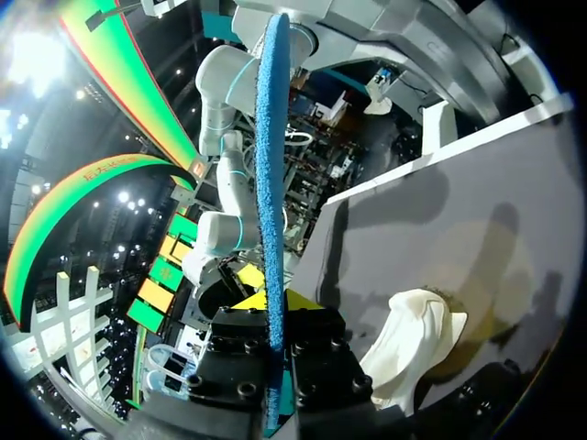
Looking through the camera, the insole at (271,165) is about 5.7 cm away.
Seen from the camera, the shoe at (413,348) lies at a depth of 13.9 cm.
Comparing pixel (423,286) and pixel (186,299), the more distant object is pixel (186,299).
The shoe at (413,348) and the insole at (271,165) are 22.5 cm apart.
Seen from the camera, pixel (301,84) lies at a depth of 394.8 cm.
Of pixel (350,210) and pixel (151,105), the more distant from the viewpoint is pixel (151,105).
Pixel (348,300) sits 44.5 cm from the camera.
